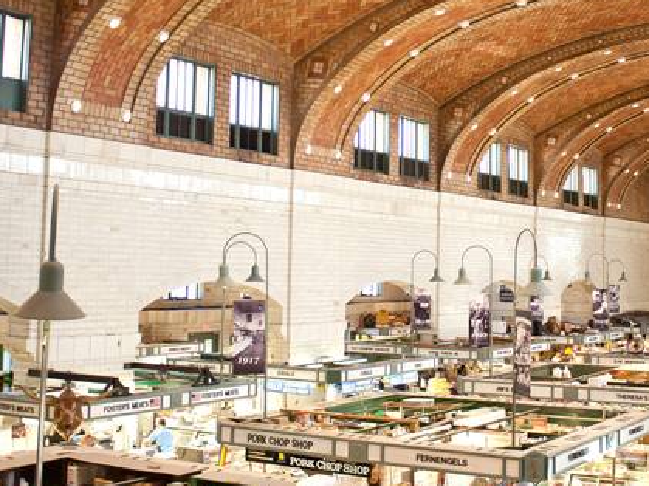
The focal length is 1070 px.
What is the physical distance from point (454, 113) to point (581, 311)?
15.2 m

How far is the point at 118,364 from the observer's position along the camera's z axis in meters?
21.0

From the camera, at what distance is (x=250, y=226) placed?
80.2 feet

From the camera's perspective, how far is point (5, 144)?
19042 mm

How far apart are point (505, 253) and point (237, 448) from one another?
24235mm

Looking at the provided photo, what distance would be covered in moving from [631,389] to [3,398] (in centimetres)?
848

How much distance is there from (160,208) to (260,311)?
27.9 ft

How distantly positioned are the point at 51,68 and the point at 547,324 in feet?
67.3

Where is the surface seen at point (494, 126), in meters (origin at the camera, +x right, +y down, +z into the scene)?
(5.50, -3.77, 34.06)

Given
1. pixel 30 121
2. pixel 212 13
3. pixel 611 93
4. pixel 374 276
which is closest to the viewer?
pixel 30 121

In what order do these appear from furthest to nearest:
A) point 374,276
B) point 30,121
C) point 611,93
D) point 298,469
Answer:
1. point 611,93
2. point 374,276
3. point 30,121
4. point 298,469

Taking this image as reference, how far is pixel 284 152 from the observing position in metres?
26.0

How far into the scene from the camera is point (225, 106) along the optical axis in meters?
24.1

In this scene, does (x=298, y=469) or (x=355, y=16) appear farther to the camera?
(x=355, y=16)

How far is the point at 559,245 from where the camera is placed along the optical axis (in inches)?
1617

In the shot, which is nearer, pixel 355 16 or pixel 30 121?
pixel 30 121

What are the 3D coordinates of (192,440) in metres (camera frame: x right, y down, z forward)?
(-2.00, 2.99, 16.95)

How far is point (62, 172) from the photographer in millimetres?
20062

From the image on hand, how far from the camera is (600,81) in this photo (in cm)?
3590

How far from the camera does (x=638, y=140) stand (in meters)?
46.1

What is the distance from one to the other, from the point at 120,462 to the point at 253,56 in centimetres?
1770

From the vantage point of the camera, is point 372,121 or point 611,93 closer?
point 372,121

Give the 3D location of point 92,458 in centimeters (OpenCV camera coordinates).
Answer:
(-172, 159, 829)
